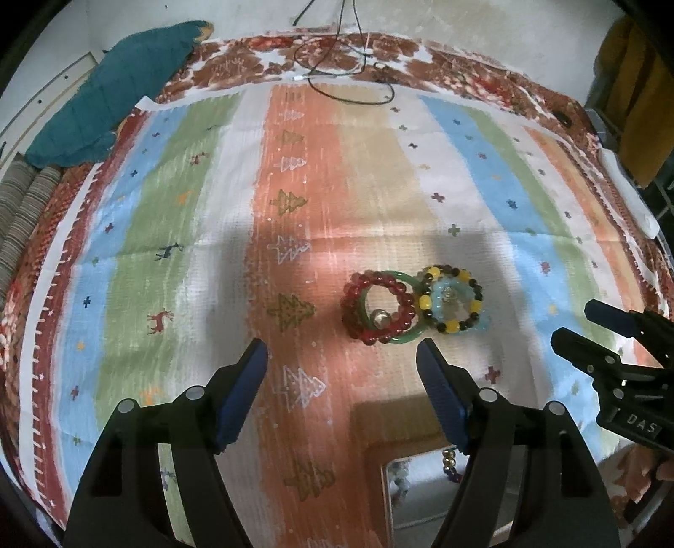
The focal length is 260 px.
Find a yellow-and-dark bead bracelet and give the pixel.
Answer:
[426,302]

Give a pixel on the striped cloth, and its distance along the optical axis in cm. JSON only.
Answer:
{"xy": [202, 211], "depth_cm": 26.7}

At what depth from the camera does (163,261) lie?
235 mm

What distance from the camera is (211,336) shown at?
20.7 centimetres

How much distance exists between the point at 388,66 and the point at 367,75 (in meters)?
0.103

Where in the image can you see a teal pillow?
[114,93]

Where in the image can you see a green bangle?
(411, 335)

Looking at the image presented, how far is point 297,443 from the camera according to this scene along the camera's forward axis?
0.174 m

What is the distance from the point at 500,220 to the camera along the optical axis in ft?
1.006

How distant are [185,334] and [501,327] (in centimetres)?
32.0

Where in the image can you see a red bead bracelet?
[350,304]

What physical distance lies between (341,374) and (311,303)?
6.8 centimetres

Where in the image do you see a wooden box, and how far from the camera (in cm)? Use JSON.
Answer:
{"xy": [421, 485], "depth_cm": 16.5}

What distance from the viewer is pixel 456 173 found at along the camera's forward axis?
340mm

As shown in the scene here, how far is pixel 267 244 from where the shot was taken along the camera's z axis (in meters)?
0.254

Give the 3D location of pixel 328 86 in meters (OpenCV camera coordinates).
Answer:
(-0.028, -0.396, 0.428)

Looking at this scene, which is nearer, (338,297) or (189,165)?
(338,297)

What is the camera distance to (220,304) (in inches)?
8.71

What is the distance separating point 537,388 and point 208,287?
14.33 inches

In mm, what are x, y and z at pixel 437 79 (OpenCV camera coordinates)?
(263, -548, 524)

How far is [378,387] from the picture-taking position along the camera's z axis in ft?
0.676

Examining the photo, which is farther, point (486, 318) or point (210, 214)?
point (210, 214)

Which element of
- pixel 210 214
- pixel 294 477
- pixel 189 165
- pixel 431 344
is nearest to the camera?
pixel 431 344
